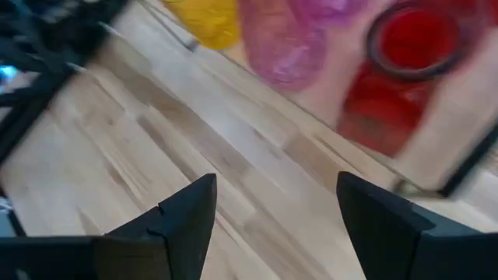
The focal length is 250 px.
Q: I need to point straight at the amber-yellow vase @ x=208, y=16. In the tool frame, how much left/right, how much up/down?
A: 5.4cm to the left, 8.2cm up
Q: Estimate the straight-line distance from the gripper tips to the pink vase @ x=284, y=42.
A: roughly 12.1cm
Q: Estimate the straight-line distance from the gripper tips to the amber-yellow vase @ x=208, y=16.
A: roughly 19.2cm
